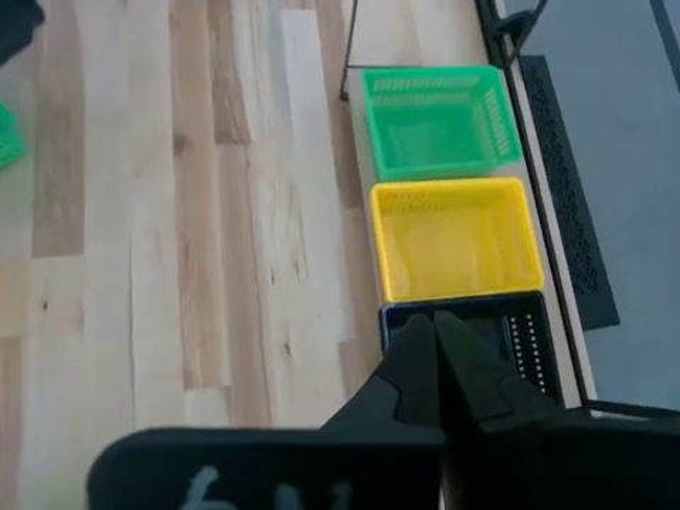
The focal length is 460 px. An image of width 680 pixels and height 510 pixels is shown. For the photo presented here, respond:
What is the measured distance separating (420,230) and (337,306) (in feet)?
0.397

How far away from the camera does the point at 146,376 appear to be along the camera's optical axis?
45.8 centimetres

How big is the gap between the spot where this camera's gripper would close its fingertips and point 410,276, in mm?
369

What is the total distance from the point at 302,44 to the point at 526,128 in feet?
1.003

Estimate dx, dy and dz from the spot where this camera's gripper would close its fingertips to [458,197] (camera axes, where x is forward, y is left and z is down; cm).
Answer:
(35.2, -10.1, -7.8)

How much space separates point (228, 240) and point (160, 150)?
0.126 meters

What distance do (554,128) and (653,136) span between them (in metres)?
1.101

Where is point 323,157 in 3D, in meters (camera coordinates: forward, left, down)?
(0.540, 0.018, -0.114)

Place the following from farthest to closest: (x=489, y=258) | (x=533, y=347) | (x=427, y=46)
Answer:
1. (x=427, y=46)
2. (x=489, y=258)
3. (x=533, y=347)

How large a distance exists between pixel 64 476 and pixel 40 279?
0.608ft

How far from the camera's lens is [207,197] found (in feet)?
1.677

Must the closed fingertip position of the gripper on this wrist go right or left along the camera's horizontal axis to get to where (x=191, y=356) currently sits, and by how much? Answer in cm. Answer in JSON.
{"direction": "left", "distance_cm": 16.6}

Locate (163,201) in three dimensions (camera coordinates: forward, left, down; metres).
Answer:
(0.505, 0.187, -0.057)

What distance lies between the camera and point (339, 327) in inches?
19.37

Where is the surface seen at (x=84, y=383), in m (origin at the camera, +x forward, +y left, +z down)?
(0.450, 0.240, 0.121)

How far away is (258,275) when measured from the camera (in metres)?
0.496

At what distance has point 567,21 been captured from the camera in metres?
1.769

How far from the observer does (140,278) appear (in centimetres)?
48.1

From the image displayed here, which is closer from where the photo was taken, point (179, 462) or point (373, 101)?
point (179, 462)

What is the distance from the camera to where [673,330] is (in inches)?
57.73

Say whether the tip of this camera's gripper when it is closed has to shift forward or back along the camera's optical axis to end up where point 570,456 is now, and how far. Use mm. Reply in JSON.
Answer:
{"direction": "back", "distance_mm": 68}

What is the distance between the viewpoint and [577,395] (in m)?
0.467

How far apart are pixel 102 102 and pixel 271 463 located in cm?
58.1

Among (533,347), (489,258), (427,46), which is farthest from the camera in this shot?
(427,46)

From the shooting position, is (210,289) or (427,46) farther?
(427,46)

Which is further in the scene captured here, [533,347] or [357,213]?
[357,213]

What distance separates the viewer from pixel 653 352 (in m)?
1.436
